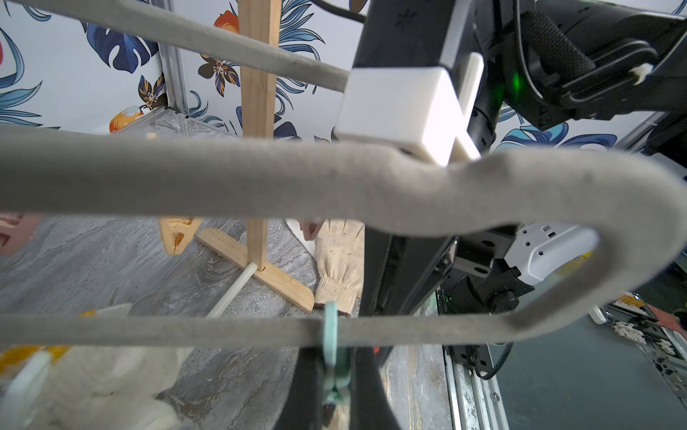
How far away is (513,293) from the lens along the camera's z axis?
37.6 centimetres

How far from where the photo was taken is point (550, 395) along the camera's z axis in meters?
0.403

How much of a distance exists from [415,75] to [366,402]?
85mm

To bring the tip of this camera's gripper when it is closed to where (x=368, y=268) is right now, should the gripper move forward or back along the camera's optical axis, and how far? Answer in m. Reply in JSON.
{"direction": "forward", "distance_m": 0.047}

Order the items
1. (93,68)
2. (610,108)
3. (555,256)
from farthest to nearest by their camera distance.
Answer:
(93,68) → (555,256) → (610,108)

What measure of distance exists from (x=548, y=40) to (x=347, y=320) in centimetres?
20.2

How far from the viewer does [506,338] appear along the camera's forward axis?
82 mm

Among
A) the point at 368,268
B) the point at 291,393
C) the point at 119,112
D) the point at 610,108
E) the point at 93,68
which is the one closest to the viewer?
the point at 291,393

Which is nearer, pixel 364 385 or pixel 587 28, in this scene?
pixel 364 385

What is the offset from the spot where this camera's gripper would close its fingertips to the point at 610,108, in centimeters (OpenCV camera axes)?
(18.5, -11.1, 6.8)

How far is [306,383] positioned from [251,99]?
206 millimetres

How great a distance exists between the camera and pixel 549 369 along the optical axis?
0.435 meters

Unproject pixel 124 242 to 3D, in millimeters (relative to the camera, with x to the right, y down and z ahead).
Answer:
(-329, 56, 369)

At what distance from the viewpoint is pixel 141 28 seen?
94 mm

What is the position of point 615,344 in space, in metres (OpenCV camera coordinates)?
(0.602, 0.288, 0.523)

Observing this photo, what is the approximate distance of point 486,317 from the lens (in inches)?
3.31

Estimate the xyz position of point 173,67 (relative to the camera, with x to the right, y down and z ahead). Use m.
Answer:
(-0.414, -0.317, 0.600)

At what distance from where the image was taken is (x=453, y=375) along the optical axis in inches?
15.14

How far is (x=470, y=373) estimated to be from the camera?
0.393 metres

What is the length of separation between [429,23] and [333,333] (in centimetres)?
9.6

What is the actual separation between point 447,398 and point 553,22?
17.10 inches

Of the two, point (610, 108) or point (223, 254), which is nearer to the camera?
point (610, 108)

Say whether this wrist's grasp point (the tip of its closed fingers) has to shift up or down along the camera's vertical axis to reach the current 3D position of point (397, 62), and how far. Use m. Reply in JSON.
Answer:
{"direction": "up", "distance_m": 0.092}

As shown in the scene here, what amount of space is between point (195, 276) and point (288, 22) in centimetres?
49.8

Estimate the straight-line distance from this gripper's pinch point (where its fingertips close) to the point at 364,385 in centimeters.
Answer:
3.2

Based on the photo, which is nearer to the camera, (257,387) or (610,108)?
(610,108)

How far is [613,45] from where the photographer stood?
155 millimetres
